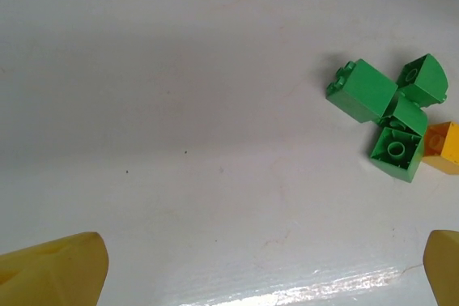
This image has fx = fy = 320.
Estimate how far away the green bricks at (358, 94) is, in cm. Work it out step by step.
Actual span ~ 4.2 cm
Opposite edges: (346, 112), (376, 69)
Apparent span = sqrt((376 - 346)**2 + (112 - 69)**2) = 52 px
Depth = focal length * actual span / apparent span = 320 * 4.2 / 52 = 25.8 cm
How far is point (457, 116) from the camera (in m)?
0.297
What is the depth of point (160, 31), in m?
0.251
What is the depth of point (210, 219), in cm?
24.0
